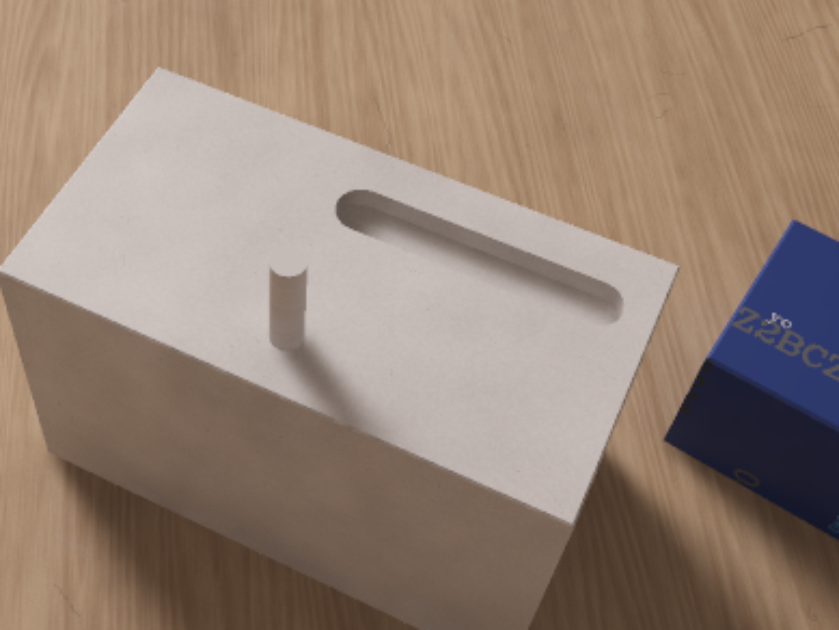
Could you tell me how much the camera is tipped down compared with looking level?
55 degrees

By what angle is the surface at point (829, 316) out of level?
0 degrees

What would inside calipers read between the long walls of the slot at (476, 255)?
1 cm

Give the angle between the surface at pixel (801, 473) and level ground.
90 degrees

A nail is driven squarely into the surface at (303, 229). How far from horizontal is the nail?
90 degrees

